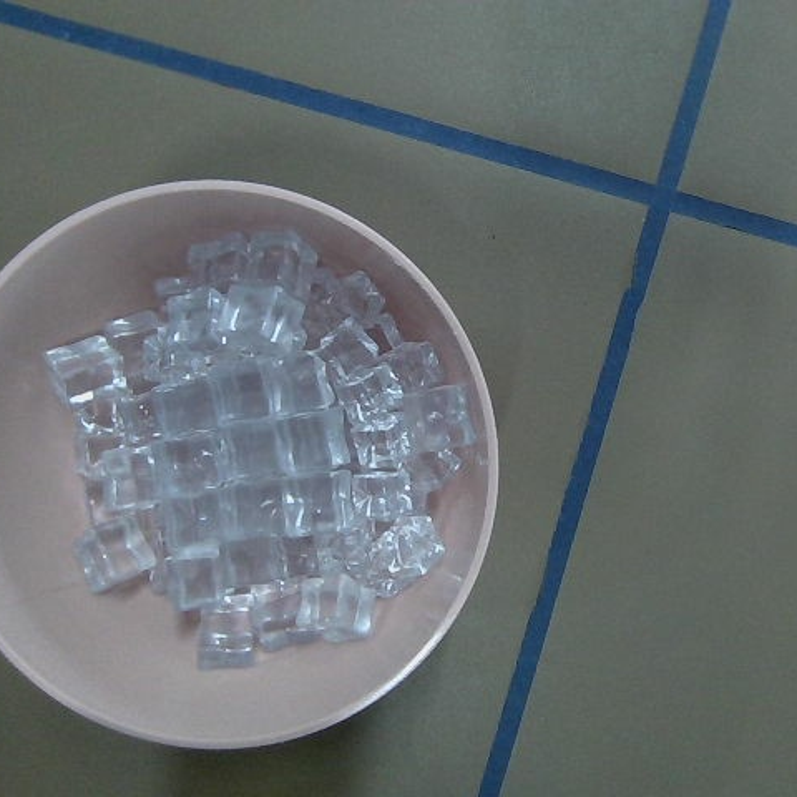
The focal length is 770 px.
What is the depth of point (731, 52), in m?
0.358
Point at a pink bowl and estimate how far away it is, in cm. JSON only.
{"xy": [108, 655], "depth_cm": 30.4}
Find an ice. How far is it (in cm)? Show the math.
Pixel: (112, 552)
Endpoints: (101, 523), (126, 581)
Size in the image = √((126 − 101)² + (581 − 523)²) = 63 px
Real size ≈ 2.7 cm
Distance = focal length × real size ÷ size in the image = 770 × 2.7 ÷ 63 = 33.0 cm
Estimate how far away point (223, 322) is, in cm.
30.1
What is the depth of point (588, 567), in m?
0.367
